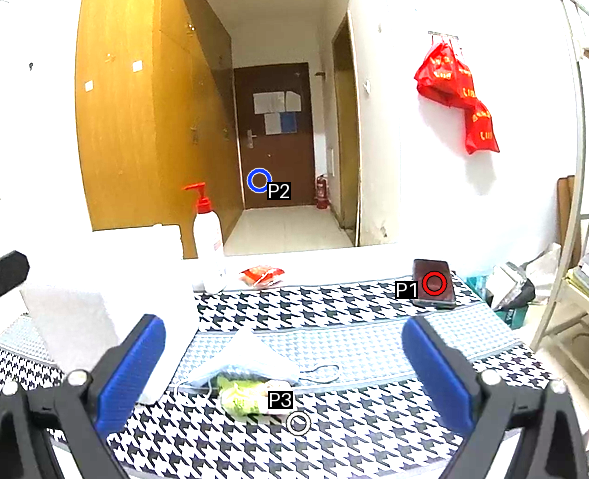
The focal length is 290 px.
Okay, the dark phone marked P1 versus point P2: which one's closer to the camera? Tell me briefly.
Closer: the dark phone marked P1
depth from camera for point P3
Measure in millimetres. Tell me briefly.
It's 246 mm away.
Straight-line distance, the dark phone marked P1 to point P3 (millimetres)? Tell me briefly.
Approximately 340 mm.
